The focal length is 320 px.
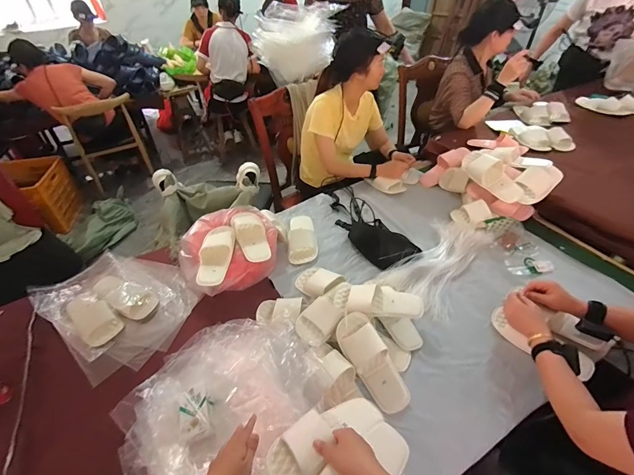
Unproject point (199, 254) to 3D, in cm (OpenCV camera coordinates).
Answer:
(-35.0, 5.1, 93.2)

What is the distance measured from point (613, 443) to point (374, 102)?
133.8 centimetres

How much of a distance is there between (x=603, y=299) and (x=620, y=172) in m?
0.500

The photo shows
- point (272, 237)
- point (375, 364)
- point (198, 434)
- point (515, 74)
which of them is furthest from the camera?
point (515, 74)

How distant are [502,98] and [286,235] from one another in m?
1.299

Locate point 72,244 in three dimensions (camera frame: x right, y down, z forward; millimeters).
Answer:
(-1413, 39, 1778)

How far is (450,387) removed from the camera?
2.549 feet

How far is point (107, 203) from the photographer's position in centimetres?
194.7

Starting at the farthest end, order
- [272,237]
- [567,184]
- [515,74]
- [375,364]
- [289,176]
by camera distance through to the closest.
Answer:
1. [289,176]
2. [515,74]
3. [567,184]
4. [272,237]
5. [375,364]

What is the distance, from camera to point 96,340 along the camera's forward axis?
0.820 metres

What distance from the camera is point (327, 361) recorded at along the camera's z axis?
0.763 m

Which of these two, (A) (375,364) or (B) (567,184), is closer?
(A) (375,364)

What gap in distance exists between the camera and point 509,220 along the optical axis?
3.571 feet

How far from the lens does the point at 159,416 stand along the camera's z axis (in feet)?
2.159

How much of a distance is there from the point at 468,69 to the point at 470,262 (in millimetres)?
907

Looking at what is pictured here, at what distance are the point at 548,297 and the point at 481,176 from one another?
0.468m

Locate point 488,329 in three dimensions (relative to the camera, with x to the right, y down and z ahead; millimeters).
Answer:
(452, 244, 871)

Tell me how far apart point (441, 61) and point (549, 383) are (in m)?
1.611

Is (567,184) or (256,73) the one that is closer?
(567,184)

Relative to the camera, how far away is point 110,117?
2026mm

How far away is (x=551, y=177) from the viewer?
3.646ft

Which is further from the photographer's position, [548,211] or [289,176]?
[289,176]

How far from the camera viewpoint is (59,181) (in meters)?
1.917
